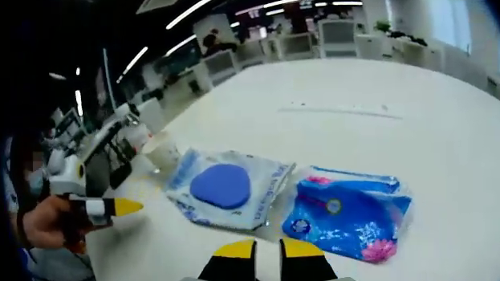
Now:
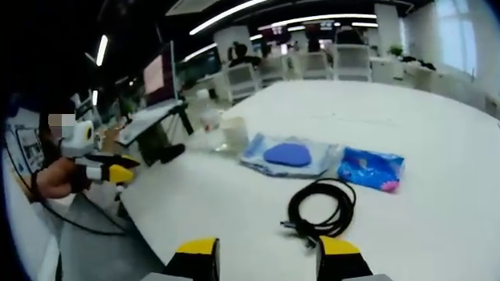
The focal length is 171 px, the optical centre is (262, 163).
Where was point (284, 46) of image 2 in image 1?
[263, 29]
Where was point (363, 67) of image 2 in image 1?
[349, 42]
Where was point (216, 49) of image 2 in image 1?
[196, 40]
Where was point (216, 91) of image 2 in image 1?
[197, 83]
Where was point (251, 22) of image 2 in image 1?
[228, 9]
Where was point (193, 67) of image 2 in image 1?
[177, 61]
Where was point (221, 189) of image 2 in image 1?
[146, 234]
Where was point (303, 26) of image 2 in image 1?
[283, 9]
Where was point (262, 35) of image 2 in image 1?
[240, 21]
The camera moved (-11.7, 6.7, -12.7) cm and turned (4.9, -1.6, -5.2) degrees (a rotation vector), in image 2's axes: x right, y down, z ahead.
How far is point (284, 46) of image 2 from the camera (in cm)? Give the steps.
Match in image 1: (263, 29)
Lens distortion: too large to triangulate
Estimated depth ≈ 298.0 cm
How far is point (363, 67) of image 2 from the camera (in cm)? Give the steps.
Match in image 1: (349, 42)
Lens distortion: too large to triangulate
Estimated depth ≈ 148.3 cm
